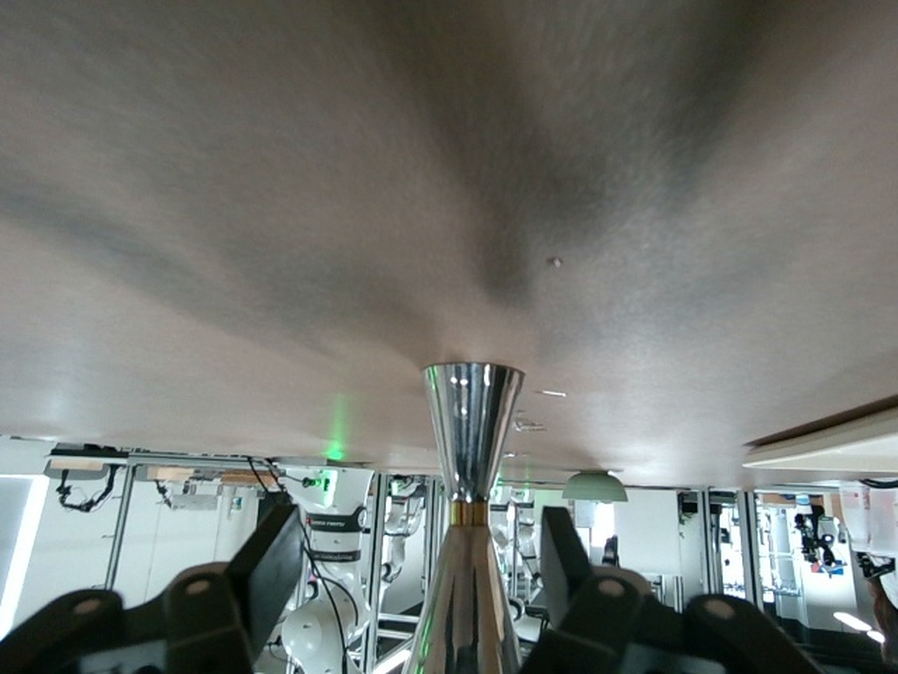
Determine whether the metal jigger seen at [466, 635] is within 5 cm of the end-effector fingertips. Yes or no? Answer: Yes.
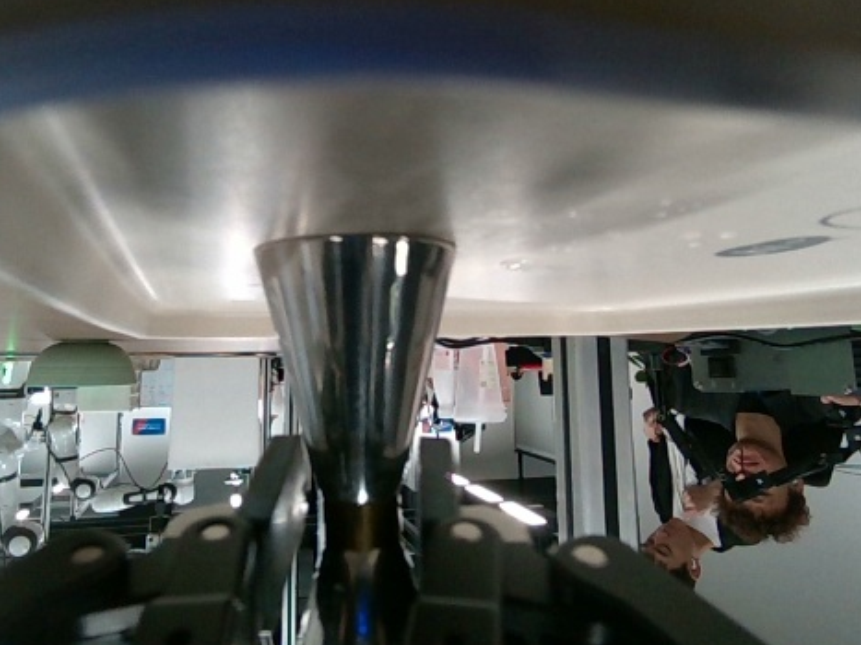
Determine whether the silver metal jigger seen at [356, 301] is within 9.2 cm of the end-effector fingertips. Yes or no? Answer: Yes.
